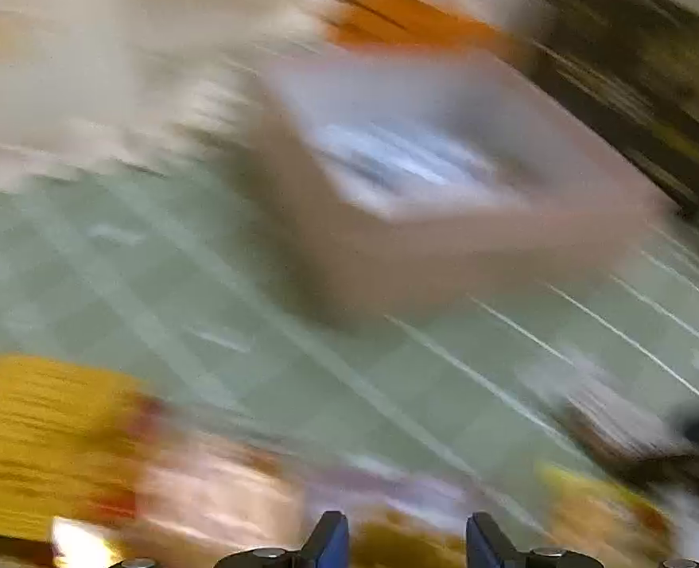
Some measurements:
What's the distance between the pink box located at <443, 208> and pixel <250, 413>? 0.123 m
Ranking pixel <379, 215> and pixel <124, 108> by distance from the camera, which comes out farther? pixel <124, 108>
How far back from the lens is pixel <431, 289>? 0.288 m
